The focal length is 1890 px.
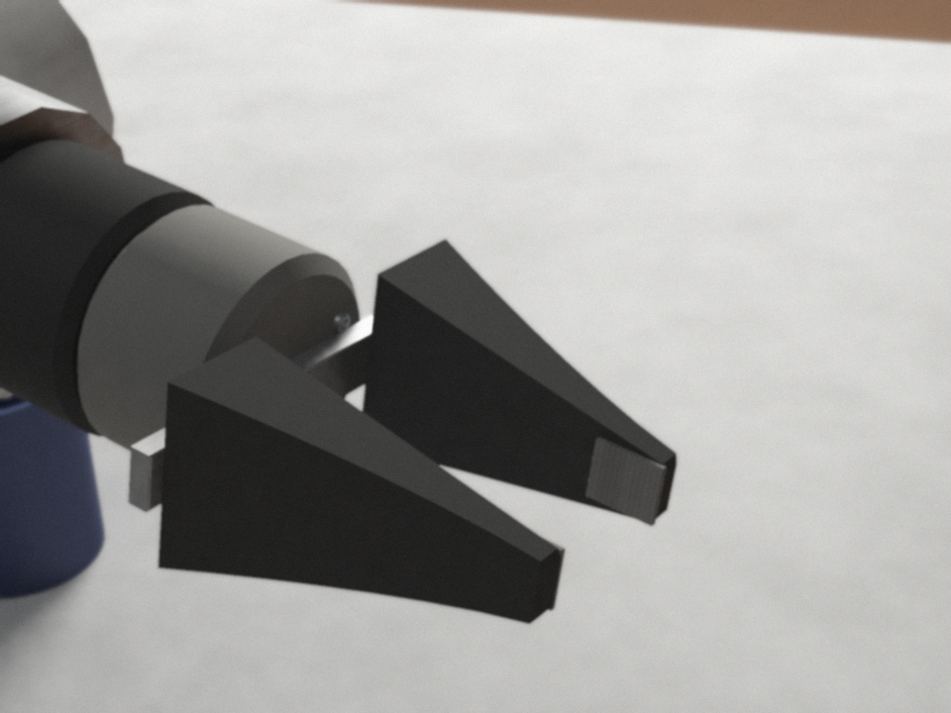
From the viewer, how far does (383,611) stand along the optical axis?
0.707m

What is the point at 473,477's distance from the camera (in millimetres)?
781

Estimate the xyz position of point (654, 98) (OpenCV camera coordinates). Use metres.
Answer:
(0.105, -0.152, 1.115)

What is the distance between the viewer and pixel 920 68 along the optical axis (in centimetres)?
113.9

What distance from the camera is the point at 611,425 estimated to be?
41.1 cm

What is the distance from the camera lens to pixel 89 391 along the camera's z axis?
424 millimetres

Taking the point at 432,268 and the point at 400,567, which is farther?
the point at 432,268

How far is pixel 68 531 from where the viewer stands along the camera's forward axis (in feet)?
2.367

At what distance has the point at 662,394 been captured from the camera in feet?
2.727

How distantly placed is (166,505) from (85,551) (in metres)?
0.354

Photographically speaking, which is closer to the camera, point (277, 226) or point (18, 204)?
point (18, 204)

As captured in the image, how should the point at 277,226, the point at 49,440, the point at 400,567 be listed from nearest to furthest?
the point at 400,567 < the point at 49,440 < the point at 277,226

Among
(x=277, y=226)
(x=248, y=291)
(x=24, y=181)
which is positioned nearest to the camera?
(x=248, y=291)

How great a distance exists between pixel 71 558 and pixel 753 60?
0.600 m

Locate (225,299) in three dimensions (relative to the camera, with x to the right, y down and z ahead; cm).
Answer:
(-5.4, -1.2, 40.8)

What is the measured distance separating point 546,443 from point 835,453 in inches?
15.35

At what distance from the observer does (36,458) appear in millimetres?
698

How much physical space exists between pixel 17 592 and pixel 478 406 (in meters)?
0.350

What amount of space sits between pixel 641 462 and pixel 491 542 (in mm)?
49

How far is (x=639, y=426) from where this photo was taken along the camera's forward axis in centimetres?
41.4

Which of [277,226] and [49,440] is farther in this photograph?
[277,226]

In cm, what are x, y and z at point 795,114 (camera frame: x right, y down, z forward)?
(18.4, -13.9, 108.8)

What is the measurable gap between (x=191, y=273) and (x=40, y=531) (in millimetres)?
326
